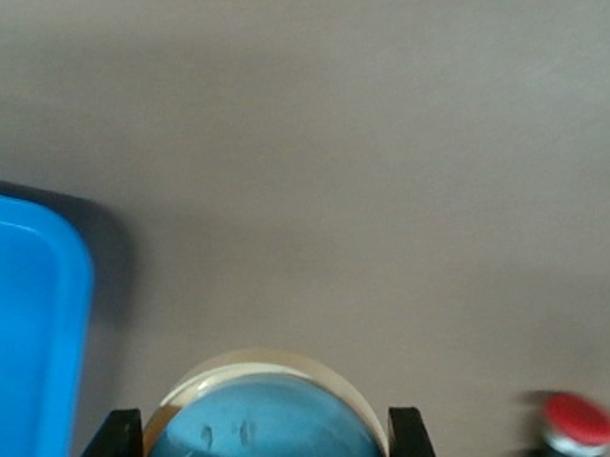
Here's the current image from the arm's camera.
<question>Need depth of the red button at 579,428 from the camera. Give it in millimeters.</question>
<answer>It's 336 mm away.</answer>
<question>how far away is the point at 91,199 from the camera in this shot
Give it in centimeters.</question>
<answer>Around 33.7 cm.</answer>
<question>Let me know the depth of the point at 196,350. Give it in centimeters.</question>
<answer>It's about 35.7 cm away.</answer>
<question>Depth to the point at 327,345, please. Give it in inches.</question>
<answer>The point at 327,345 sits about 14.0 in away.</answer>
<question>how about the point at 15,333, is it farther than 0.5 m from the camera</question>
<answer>nope</answer>
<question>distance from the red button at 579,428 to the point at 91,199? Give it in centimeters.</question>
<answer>Roughly 28.1 cm in a straight line.</answer>
